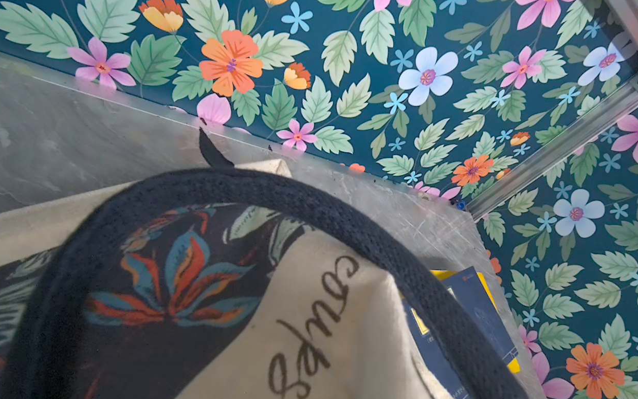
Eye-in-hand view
How far apart, point to point, are pixel (517, 118) and pixel (484, 152)?
A) 16.2 cm
B) 32.5 cm
C) 8.1 cm
C
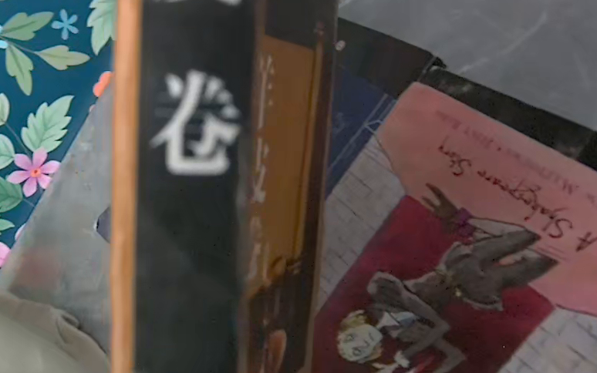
How far apart, point to point, are pixel (85, 203) and pixel (363, 342)?
A) 18.3 cm
B) 31.5 cm
C) 54.0 cm
D) 10.7 cm
B
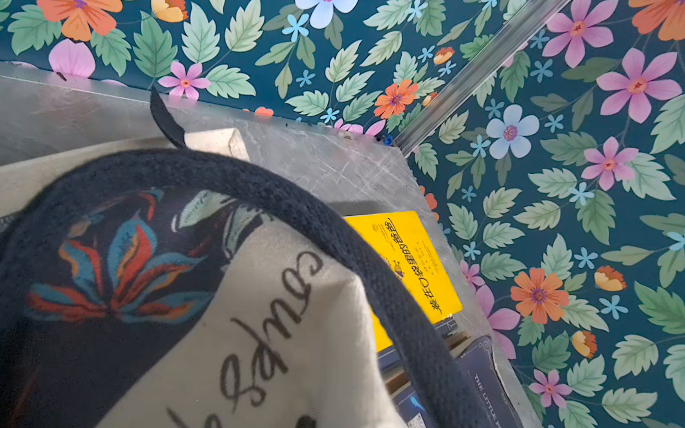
How far apart, point to point, are pixel (586, 413) and pixel (632, 125)?
A) 40.5 cm
B) 83.2 cm
C) 171.1 cm
D) 19.7 cm
A
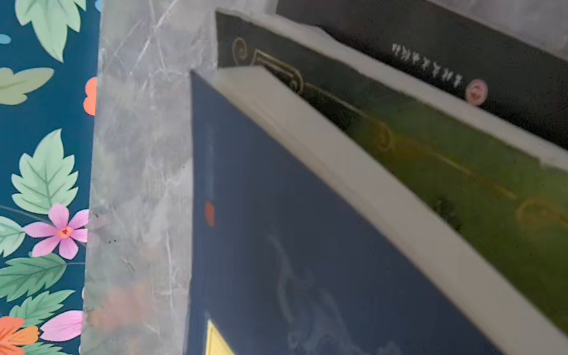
How far apart, point to point, are pixel (236, 59) and pixel (536, 182)?
A) 45.7 cm
B) 21.3 cm
C) 9.9 cm
D) 4.6 cm
C
